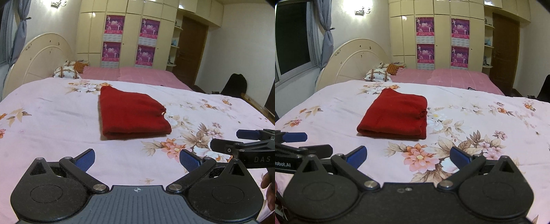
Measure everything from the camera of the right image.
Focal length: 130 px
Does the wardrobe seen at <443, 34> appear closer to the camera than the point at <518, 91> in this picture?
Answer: Yes
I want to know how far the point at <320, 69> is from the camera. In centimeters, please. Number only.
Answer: 107.6
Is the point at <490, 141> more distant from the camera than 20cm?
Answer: Yes
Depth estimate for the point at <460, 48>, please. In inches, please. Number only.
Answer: 88.5
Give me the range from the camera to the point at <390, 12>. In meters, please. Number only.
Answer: 2.084
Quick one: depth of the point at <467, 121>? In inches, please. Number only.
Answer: 17.5
